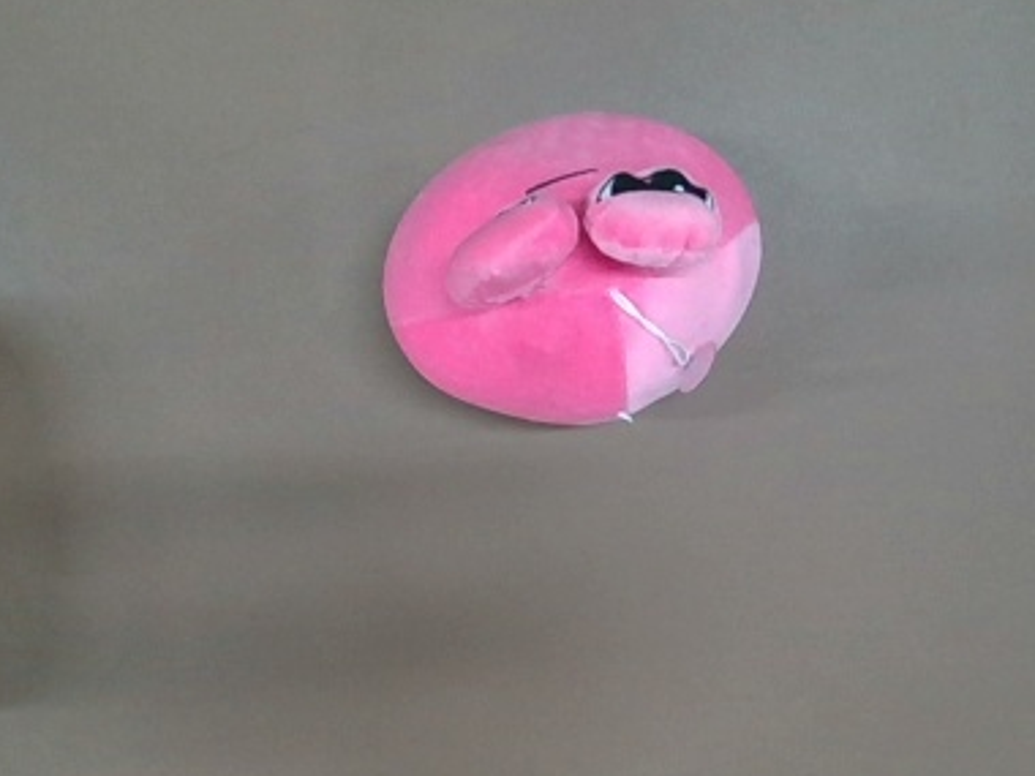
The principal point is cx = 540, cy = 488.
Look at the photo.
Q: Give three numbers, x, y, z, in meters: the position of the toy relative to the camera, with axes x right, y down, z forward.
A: (0.015, -0.093, 0.448)
